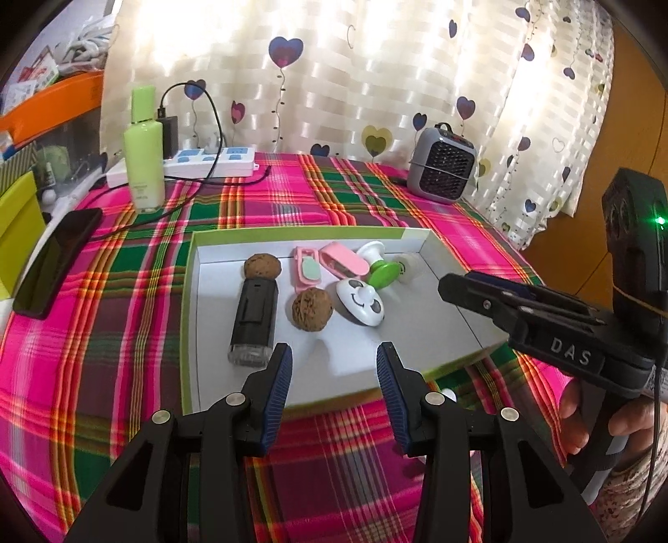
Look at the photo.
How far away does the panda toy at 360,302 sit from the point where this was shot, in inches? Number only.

7.5

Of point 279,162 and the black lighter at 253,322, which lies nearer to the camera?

black lighter at 253,322

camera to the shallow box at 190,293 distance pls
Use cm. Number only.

15.8

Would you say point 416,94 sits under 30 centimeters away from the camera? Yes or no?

No.

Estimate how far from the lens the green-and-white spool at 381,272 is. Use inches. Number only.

8.4

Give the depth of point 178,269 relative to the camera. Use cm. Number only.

19.6

